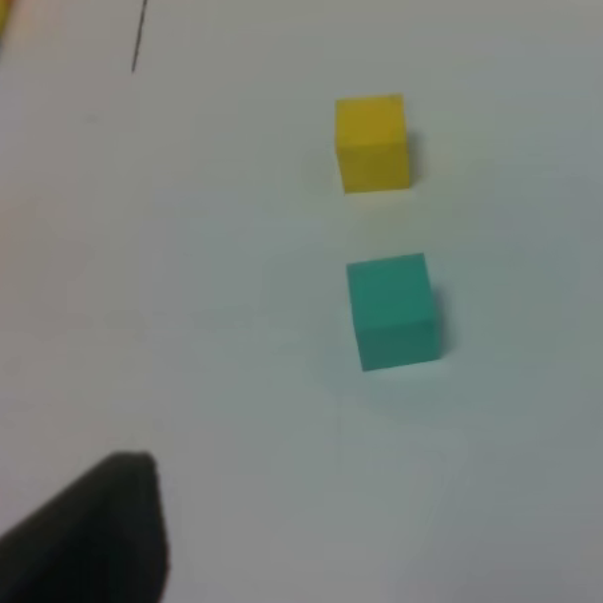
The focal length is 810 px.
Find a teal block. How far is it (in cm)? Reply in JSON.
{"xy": [396, 316], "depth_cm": 38.3}
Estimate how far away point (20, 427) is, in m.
0.396
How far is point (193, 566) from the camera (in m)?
0.349
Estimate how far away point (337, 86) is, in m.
0.548
